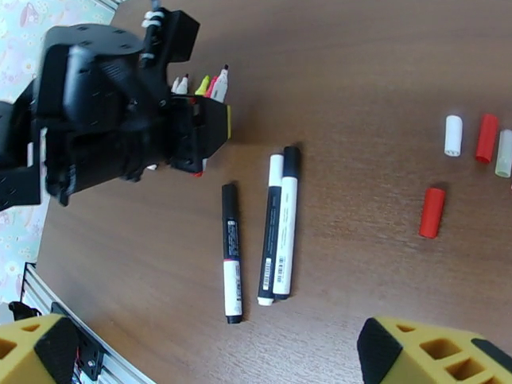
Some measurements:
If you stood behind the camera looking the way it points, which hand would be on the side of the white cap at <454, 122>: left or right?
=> right
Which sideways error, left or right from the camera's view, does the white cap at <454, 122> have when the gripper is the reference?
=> right
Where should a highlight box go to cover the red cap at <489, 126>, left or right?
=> right
